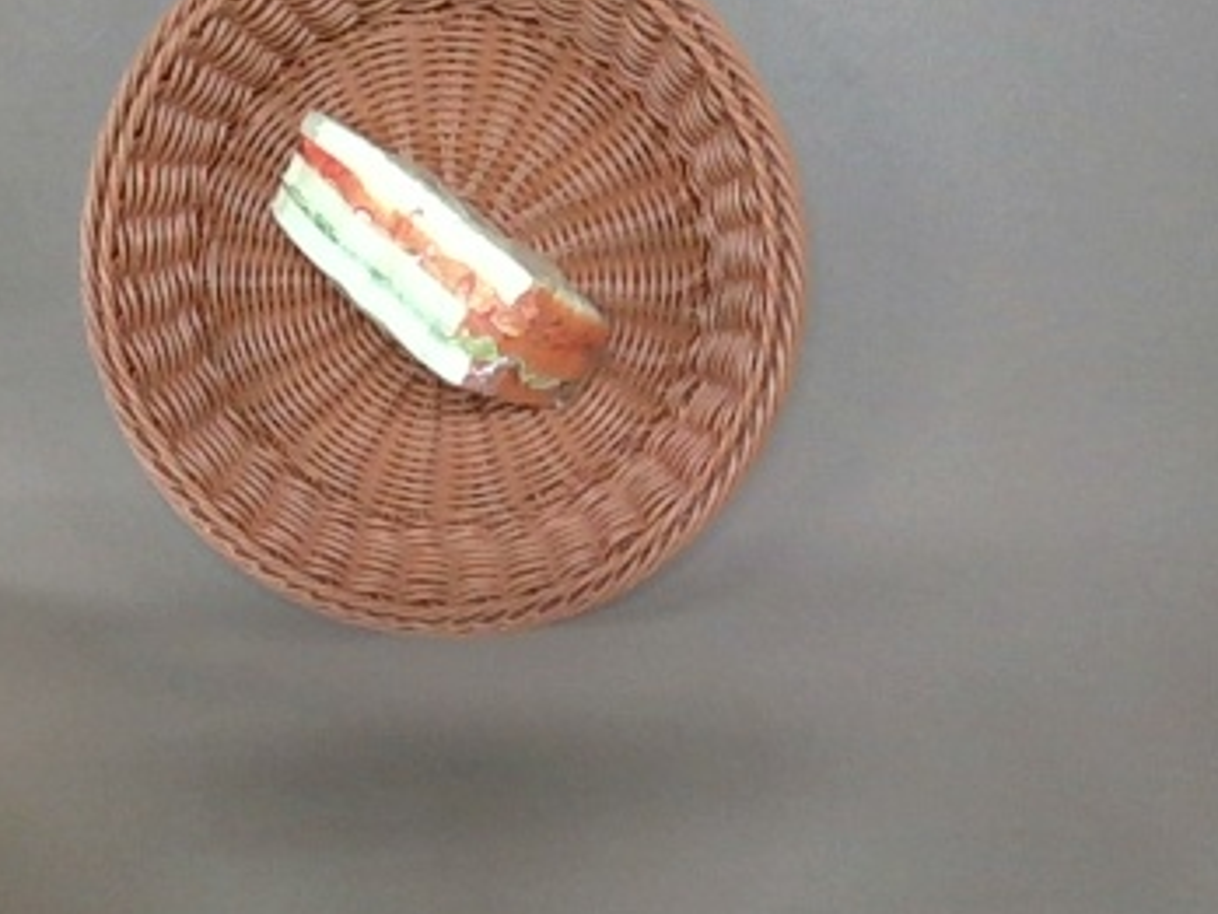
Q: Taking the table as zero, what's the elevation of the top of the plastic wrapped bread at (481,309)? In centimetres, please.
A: 13.2 centimetres
